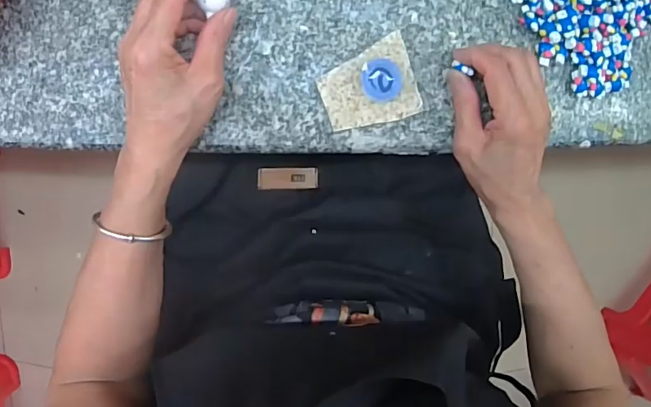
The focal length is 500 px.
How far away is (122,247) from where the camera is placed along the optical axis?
13.11 inches

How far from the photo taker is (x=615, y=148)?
111.0 centimetres

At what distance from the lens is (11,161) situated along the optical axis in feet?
3.460

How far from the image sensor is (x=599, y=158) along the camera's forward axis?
1123mm

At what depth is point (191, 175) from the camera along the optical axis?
483mm

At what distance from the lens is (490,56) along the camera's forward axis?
1.093 feet

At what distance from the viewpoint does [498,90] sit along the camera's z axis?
0.328m

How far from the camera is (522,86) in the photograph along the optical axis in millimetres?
328

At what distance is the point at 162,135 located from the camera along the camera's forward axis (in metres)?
0.312
